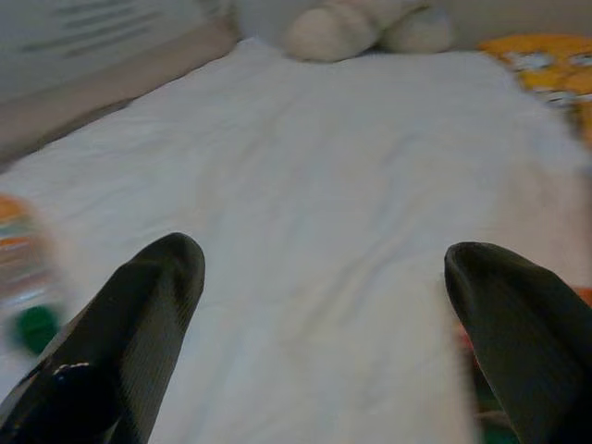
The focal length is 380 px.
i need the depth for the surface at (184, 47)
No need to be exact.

About 907mm

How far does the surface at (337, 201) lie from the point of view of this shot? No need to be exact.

About 432mm

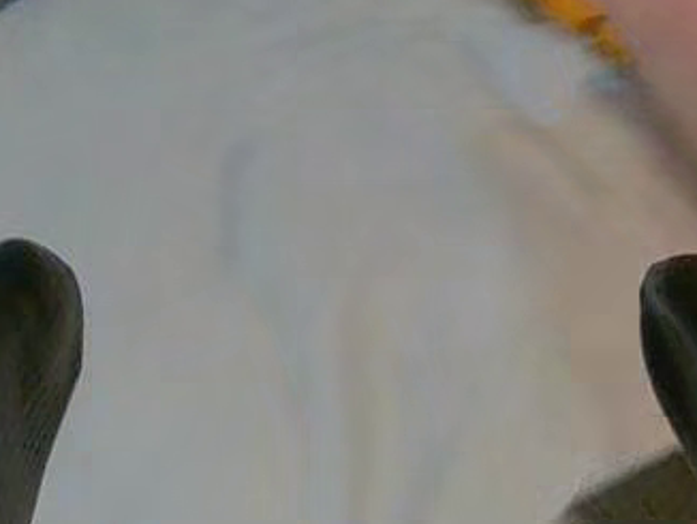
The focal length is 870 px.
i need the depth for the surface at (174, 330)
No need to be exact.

About 410mm

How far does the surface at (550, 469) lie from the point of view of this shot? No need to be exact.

About 310mm

